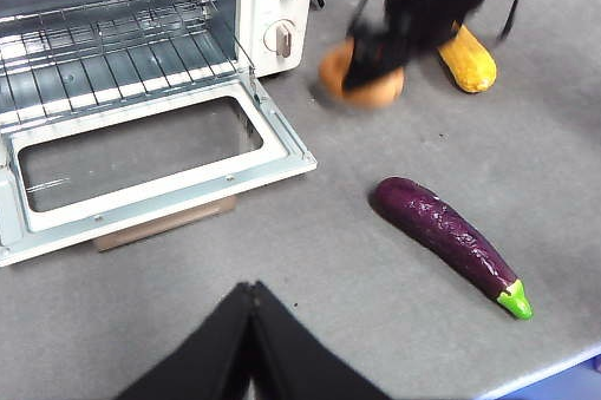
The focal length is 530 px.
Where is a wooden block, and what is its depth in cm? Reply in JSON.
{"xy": [126, 236], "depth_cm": 48.7}
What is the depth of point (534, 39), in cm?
72.2
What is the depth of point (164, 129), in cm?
58.7
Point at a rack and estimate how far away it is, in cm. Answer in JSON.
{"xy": [87, 57], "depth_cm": 59.5}
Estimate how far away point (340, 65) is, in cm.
57.6
